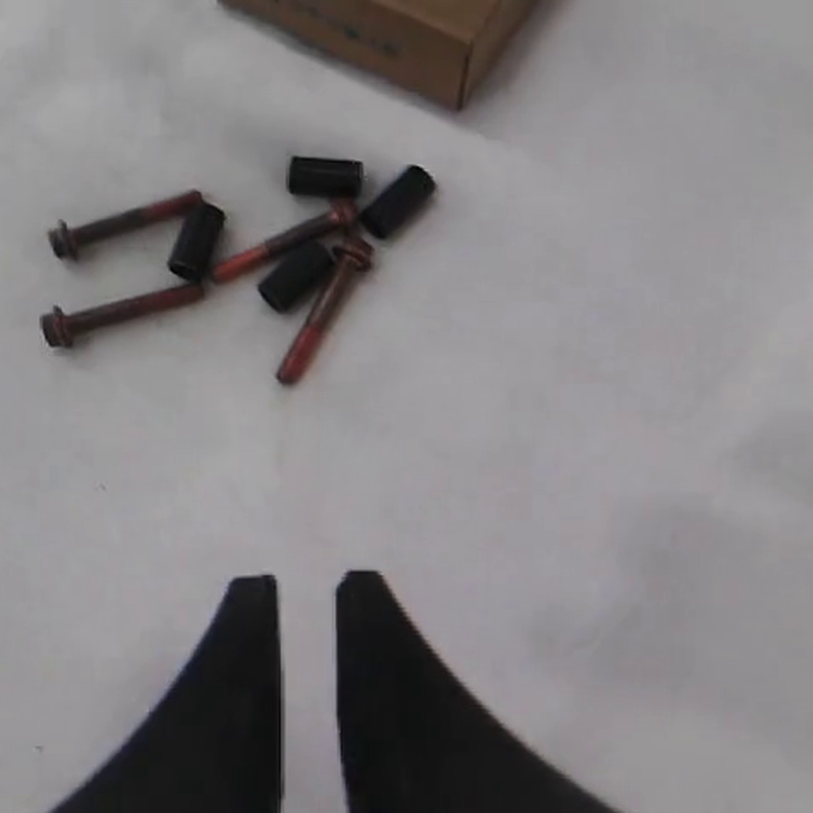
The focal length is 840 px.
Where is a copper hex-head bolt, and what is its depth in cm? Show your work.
Location: (341, 218)
Endpoints: (212, 279), (356, 207)
Size in pixels = √((356 − 212)² + (279 − 207)²) = 161 px
Physical size ≈ 7.5 cm
Distance from the camera = focal length × physical size / size in pixels = 840 × 7.5 / 161 = 39.1 cm
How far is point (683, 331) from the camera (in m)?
0.373
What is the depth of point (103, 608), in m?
0.355
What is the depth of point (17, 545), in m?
0.367
